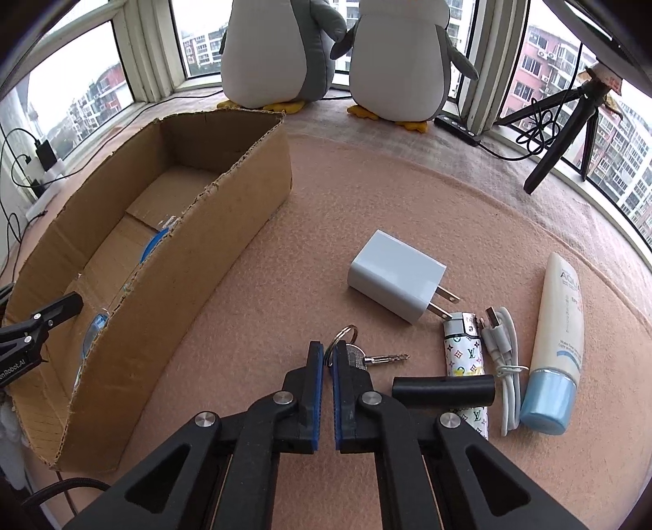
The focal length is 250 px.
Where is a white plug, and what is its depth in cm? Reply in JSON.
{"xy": [401, 278], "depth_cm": 12.7}
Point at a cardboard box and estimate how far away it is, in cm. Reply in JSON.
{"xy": [209, 177], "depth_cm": 19.9}
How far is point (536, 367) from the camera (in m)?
0.10
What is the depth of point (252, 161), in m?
0.12
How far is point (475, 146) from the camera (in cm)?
24.8
